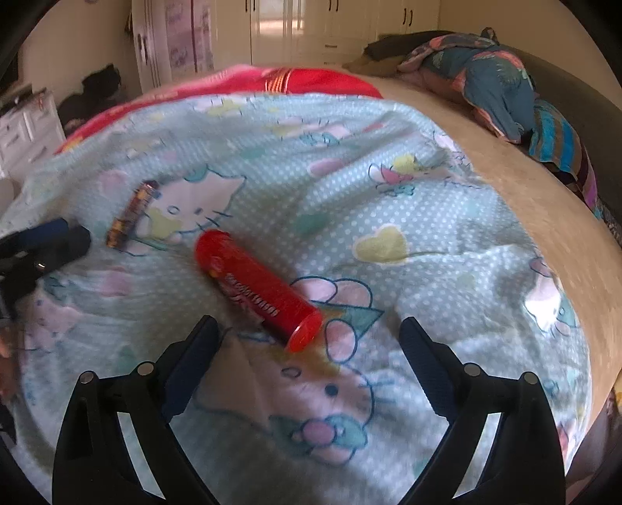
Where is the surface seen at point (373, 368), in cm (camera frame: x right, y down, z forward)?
(3.2, 5.7, 10.8)

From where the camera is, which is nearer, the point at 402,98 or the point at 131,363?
the point at 131,363

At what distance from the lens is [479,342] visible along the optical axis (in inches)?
4.14

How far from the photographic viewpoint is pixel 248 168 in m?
0.196

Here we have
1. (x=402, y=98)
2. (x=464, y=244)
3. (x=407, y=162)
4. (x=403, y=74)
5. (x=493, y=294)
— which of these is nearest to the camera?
(x=493, y=294)

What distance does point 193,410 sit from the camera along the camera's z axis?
0.079m

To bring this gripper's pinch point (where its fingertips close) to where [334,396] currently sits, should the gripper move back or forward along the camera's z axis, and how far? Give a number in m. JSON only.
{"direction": "back", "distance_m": 0.027}

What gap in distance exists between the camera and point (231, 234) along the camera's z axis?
0.167m

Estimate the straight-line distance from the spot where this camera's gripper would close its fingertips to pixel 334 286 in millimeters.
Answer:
24

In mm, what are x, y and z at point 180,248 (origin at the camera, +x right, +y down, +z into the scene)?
(-98, -5, 163)

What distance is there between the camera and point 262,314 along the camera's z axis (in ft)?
0.370

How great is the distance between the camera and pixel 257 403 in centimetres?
8.8

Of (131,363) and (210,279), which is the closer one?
(131,363)

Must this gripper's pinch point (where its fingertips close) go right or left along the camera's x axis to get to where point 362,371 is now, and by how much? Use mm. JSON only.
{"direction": "right", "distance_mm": 26}

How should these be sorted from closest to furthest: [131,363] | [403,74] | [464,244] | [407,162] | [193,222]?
[131,363], [464,244], [193,222], [407,162], [403,74]

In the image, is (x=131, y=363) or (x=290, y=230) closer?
(x=131, y=363)

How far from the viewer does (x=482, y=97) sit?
45.1 centimetres

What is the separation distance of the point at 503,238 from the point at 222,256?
0.216m

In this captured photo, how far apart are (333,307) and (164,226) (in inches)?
6.00

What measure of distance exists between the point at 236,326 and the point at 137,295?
7.6cm

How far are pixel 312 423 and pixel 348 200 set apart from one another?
145 mm

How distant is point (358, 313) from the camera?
0.125 metres

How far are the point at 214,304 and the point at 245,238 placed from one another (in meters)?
0.055

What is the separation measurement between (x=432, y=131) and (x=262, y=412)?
406mm

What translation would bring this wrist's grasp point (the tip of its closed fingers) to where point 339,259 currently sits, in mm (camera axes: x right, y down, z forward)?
(17, -34, 15)

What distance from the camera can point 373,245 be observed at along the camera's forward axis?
0.147 m

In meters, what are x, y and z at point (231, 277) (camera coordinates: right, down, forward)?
(-0.043, 0.013, 0.125)
